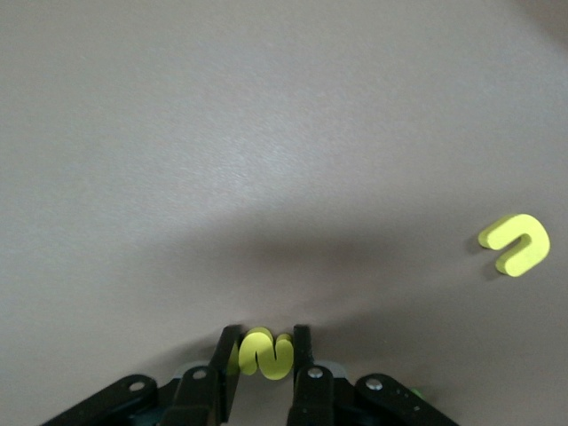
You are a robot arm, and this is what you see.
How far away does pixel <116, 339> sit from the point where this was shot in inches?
Roughly 6.2 in
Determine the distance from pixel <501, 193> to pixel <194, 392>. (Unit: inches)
Roughly 6.0 in
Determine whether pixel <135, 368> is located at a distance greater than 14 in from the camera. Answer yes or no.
No
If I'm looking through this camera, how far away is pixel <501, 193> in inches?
Roughly 6.2 in
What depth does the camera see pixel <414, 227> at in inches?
Roughly 6.2 in
